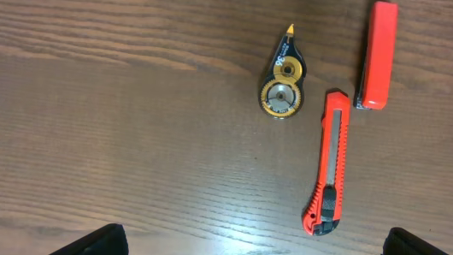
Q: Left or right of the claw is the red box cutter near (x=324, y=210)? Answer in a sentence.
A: It's right for the red box cutter near (x=324, y=210).
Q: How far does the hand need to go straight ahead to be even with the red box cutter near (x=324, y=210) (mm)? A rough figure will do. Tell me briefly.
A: 153 mm along the approach axis.
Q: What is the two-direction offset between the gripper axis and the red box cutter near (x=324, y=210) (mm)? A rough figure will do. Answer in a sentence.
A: Move 72 mm right and 114 mm down.
